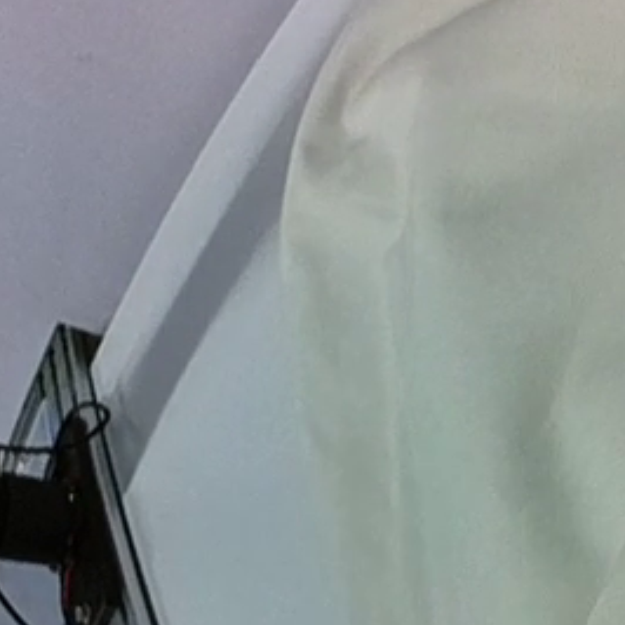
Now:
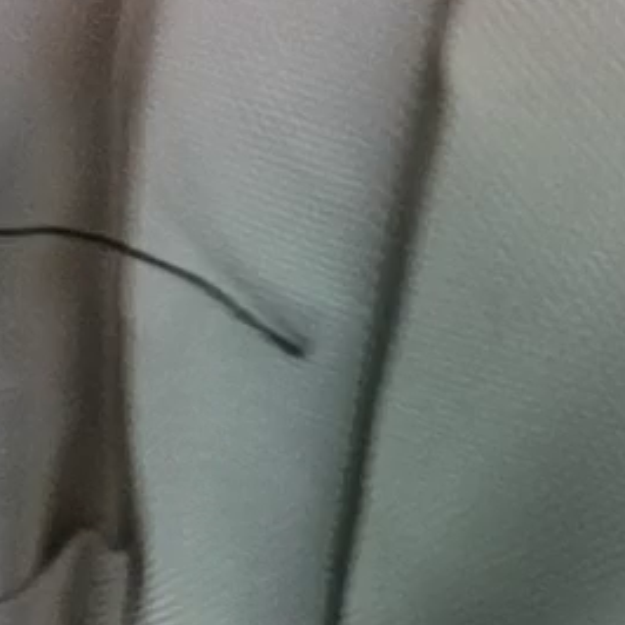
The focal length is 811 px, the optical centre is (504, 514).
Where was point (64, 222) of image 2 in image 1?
moved
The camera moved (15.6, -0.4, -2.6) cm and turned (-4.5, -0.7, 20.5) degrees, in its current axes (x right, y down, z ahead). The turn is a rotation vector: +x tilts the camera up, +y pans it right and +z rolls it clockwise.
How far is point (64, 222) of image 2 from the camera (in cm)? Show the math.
Match in image 1: it moved, so can't triangulate
Depth by eye ~ 9.2 cm
